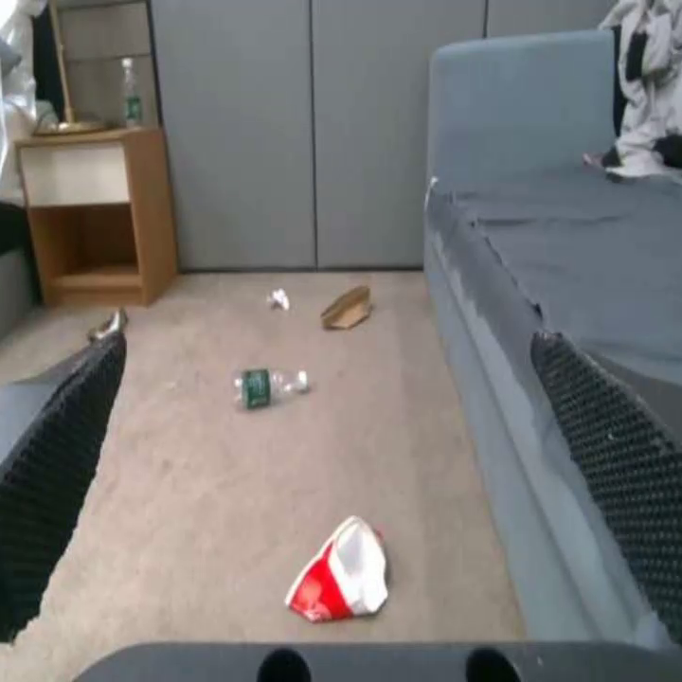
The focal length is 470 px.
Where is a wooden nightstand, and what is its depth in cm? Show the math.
Position in the image: (98, 195)
Endpoints: (30, 228), (171, 212)
Size in pixels = sqrt((171 - 30)^2 + (228 - 212)^2) = 142 px
Real size ≈ 48.9 cm
Depth = focal length * real size / size in pixels = 470 * 48.9 / 142 = 161.9 cm
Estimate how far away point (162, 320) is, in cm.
153.3
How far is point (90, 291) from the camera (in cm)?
171.1
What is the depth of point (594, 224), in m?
0.780
